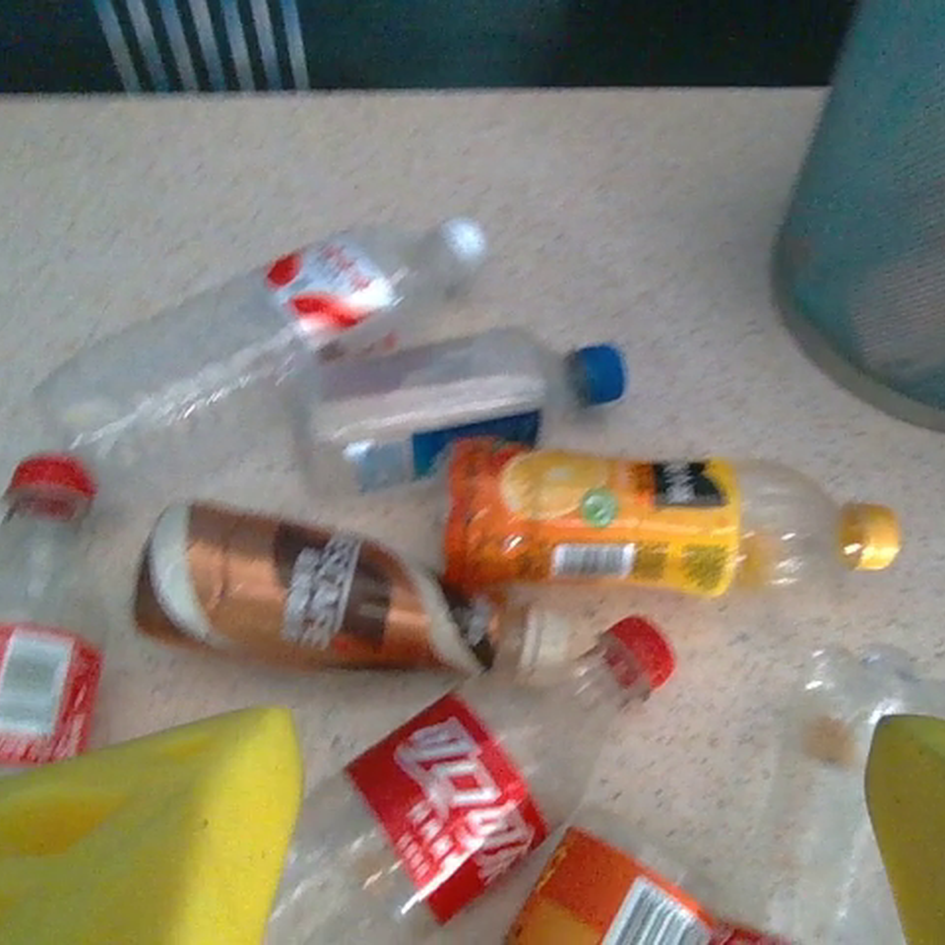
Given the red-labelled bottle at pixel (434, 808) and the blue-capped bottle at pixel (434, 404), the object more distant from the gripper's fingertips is the blue-capped bottle.
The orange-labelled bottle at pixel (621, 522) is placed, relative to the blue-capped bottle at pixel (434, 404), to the right in this shot.
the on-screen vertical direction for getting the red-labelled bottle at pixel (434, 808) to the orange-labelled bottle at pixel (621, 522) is up
